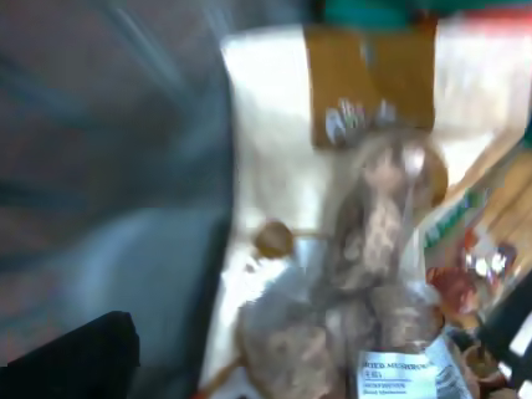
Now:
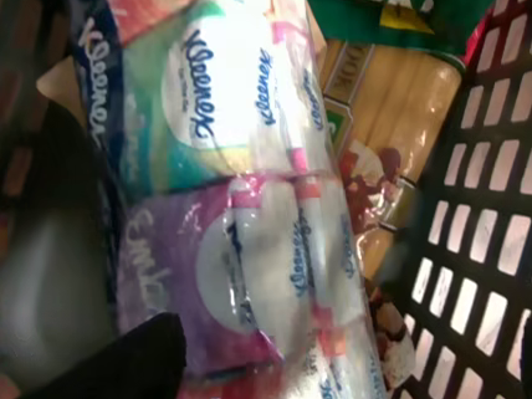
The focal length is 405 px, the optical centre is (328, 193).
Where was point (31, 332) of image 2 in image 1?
hidden
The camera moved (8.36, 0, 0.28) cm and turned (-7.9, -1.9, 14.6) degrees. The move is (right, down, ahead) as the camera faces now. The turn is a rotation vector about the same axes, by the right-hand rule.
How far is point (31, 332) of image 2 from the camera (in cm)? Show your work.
Same point in image 1: hidden, so can't triangulate
Depth by eye: about 23.1 cm
